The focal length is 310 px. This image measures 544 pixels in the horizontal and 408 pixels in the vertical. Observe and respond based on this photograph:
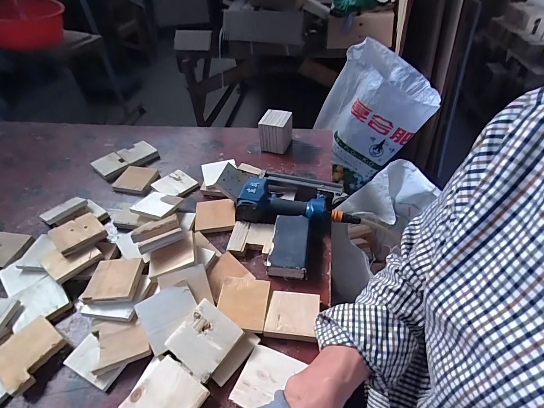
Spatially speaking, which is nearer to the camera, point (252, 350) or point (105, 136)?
point (252, 350)

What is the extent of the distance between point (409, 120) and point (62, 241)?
1121mm

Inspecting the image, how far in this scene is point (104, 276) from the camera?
56.0 cm

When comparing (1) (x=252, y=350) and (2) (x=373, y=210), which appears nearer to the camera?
(1) (x=252, y=350)

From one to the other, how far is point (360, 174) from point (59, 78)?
5.235 ft

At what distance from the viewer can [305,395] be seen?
1.059ft

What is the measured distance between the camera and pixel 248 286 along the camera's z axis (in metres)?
0.555

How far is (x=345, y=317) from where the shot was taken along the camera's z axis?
1.227 ft

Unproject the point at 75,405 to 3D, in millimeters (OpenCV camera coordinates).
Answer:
(-292, 299, 458)

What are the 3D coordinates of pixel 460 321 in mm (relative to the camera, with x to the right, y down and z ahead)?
(153, 95, 251)

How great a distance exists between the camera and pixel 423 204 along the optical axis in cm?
83.5

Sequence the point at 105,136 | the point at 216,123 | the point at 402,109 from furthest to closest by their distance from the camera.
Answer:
1. the point at 216,123
2. the point at 402,109
3. the point at 105,136

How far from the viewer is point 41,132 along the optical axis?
1.001 meters

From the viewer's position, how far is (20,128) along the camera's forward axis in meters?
1.014

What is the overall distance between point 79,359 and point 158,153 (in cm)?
57.4

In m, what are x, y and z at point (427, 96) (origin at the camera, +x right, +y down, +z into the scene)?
(0.588, -0.405, 1.164)

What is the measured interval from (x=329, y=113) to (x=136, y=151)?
33.61 inches

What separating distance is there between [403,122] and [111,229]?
102.5cm

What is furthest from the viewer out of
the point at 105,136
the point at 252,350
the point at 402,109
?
the point at 402,109

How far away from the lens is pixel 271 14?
142.9 centimetres

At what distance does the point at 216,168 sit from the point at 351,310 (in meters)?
0.533

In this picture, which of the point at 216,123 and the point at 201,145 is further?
the point at 216,123

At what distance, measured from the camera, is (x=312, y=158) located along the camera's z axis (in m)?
0.876
